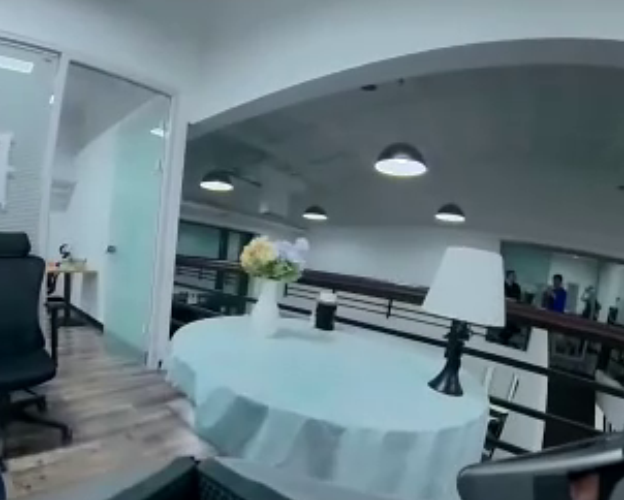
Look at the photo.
Find the real distance, not the image one, between the surface at (149, 56) and the table at (335, 397).
Around 2.77 meters.
In this picture, how far from the camera is the table at (335, 397)?
Around 0.64 meters.
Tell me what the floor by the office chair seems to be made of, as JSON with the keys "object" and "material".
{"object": "floor", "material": "wood or wood-look planks"}
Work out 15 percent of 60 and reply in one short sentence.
15 percent of 60 is 9.
What distance is the surface at (395, 186) from the camera at?
Around 6.39 meters.
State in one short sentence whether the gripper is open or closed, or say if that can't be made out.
It isn't clear from this view whether the gripper is open or closed.
Where along the depth axis is the surface at (135, 32), counting from the camera?
Around 2.04 meters.
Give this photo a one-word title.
Mezzanine
